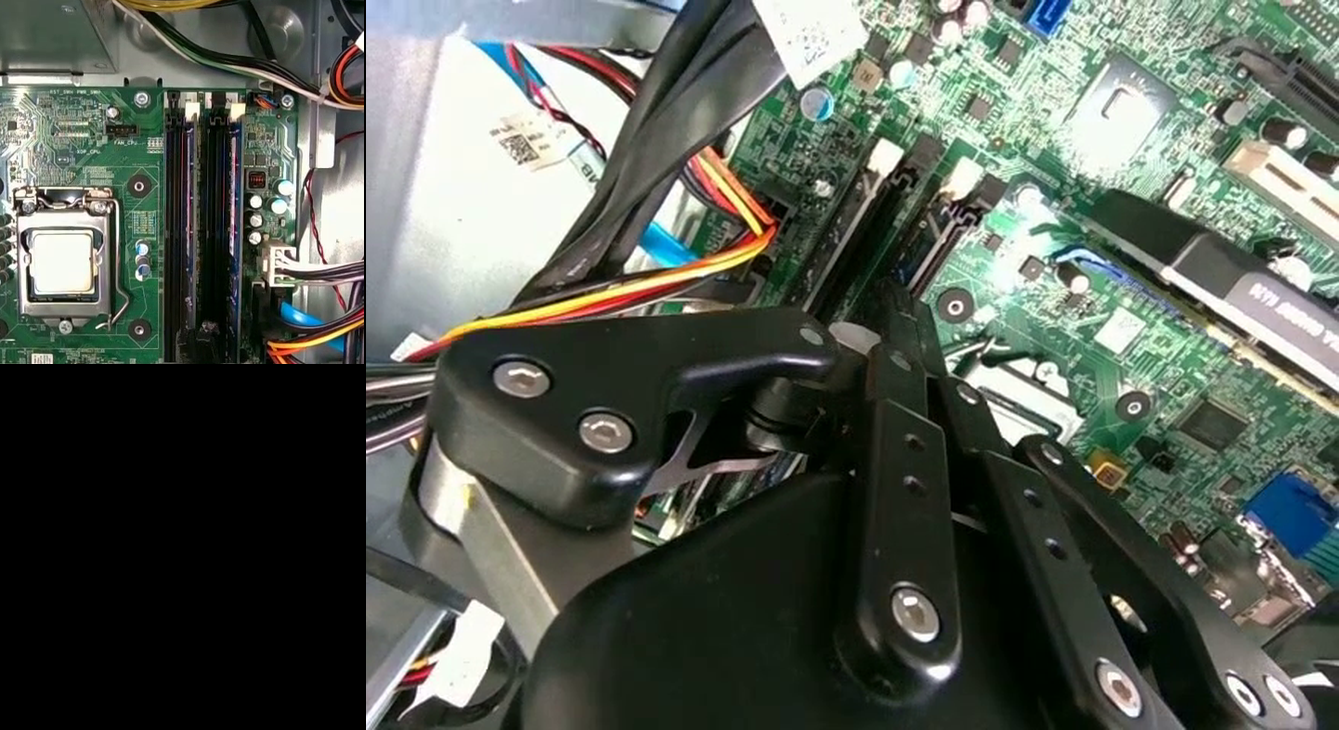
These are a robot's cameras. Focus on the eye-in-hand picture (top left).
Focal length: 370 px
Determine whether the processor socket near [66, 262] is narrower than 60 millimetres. Yep.
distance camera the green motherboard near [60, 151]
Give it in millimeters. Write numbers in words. One hundred eighty-six millimetres.
